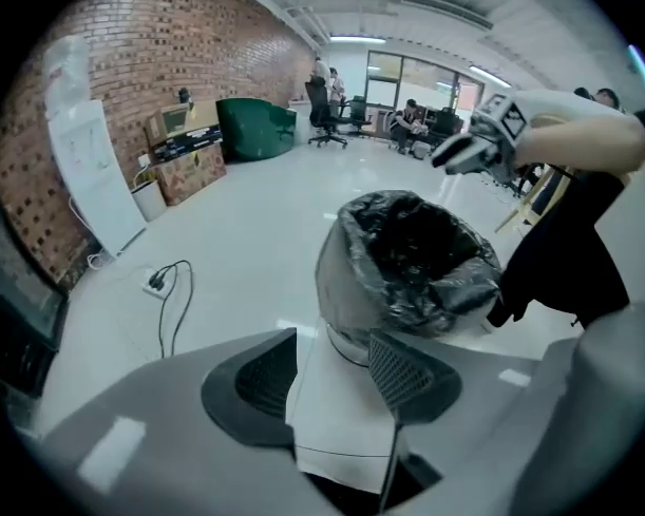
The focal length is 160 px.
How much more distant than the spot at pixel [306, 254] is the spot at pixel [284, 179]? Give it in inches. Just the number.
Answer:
21
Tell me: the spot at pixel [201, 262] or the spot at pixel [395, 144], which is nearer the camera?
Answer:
spot at pixel [201, 262]
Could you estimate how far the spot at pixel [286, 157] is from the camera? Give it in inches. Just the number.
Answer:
65
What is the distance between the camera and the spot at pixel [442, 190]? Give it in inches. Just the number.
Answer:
46
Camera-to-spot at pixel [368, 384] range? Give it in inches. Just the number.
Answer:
12
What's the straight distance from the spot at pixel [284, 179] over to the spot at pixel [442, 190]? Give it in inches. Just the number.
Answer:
55
